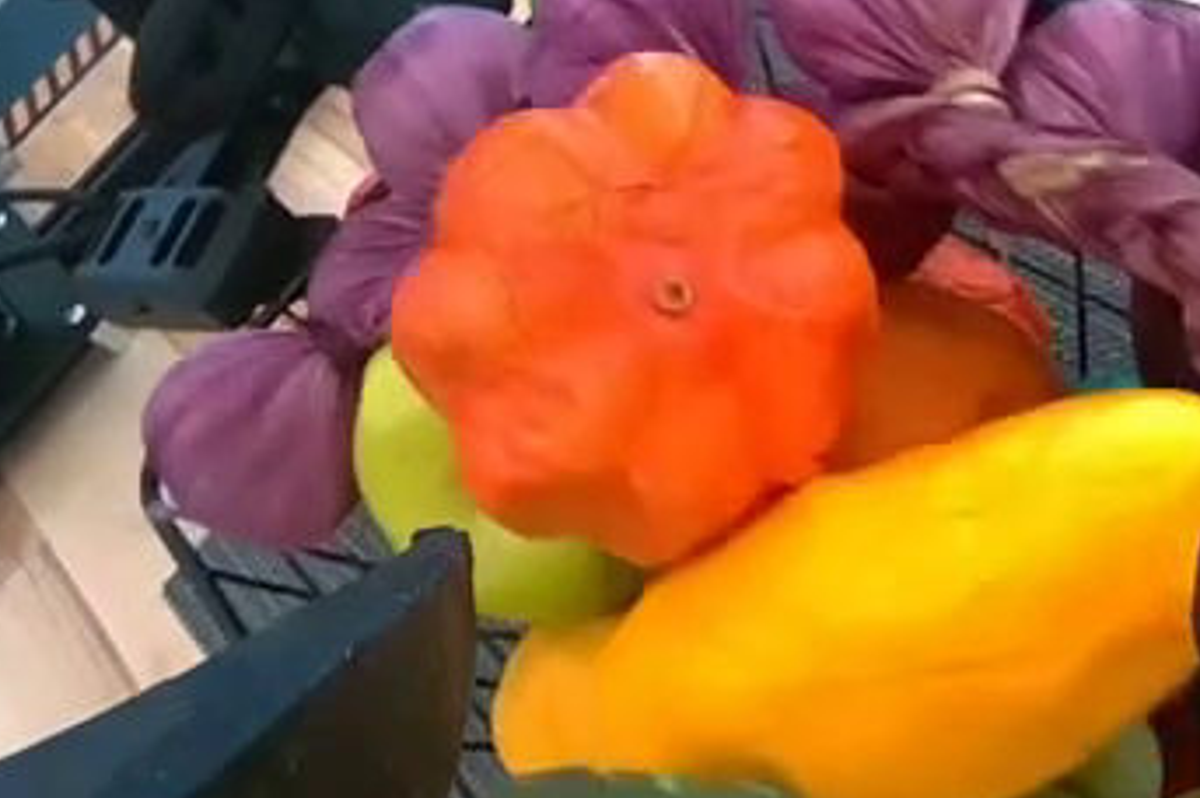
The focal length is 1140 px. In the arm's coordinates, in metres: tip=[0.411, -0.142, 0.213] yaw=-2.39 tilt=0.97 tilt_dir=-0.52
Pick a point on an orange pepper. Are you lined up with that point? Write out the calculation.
Orange pepper: at (659, 309)
Spot straight below the gripper: (958, 686)
Error right in the picture ≈ -0.030 m
Error up in the picture ≈ 0.047 m
Picture right, in the arm's axes = (cos(yaw), sin(yaw)) = (cos(-2.39), sin(-2.39)) = (-0.731, -0.683)
Picture up, in the arm's axes = (-sin(yaw), cos(yaw)) = (0.683, -0.731)
Move = error right × picture right + error up × picture up = -0.030 × (-0.731, -0.683) + 0.047 × (0.683, -0.731) = (0.054, -0.014) m
Target = tip + move = (0.411, -0.142) + (0.054, -0.014) = (0.465, -0.156) m
Length of the move = √(0.054² + (-0.014)²) = 0.056 m
Lined up (within 0.02 m)? 0.056 ≥ 0.02, so no
